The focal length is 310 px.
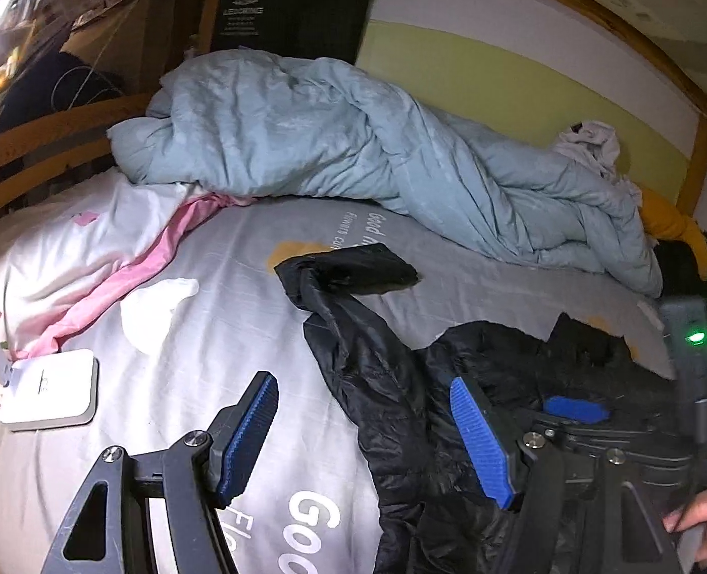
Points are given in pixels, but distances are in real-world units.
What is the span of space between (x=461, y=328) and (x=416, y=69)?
879mm

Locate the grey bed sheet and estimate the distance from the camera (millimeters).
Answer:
(463,282), 521 millimeters

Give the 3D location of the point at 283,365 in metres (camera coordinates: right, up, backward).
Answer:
(-0.071, -0.079, -0.300)

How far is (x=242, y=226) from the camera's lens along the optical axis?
0.541 meters

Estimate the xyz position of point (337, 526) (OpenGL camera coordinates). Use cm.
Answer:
(-1.3, -17.4, -17.6)

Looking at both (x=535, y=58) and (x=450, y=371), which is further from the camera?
(x=535, y=58)

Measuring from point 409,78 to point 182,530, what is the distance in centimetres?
107.5

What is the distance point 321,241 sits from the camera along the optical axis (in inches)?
21.26

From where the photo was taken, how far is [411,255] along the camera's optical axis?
56.1 cm

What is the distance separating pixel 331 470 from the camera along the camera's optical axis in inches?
8.49

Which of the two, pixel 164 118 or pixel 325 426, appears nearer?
pixel 325 426

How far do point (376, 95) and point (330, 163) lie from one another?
0.607 ft

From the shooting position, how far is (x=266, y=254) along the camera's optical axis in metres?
0.474

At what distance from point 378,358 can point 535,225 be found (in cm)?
55.9

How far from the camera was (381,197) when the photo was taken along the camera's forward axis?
0.670 metres

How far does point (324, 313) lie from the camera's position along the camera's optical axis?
277 millimetres

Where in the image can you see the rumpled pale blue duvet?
(363, 146)

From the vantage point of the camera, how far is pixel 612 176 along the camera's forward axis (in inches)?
26.83

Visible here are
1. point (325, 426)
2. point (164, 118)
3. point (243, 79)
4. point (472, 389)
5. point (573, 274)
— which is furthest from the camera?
point (573, 274)
